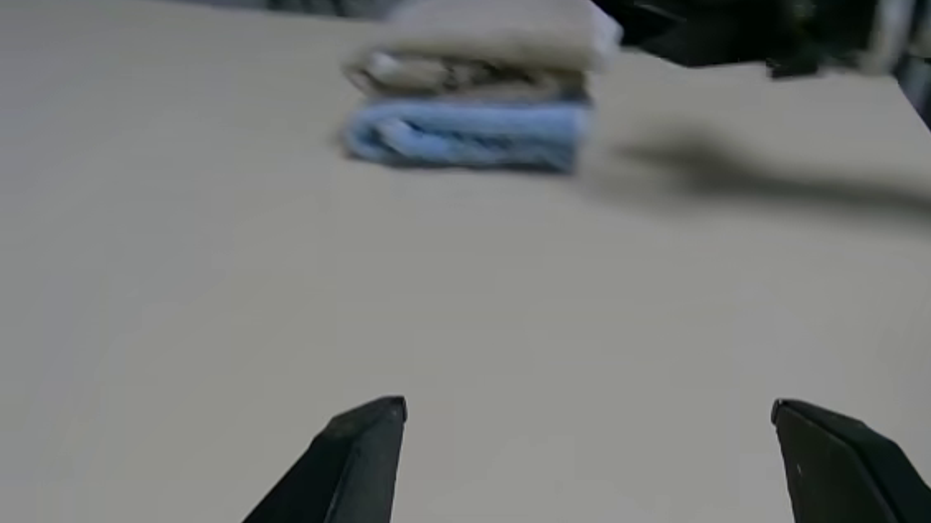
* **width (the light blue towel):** 4.2 centimetres.
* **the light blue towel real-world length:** 15.8 centimetres.
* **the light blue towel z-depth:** 42.5 centimetres.
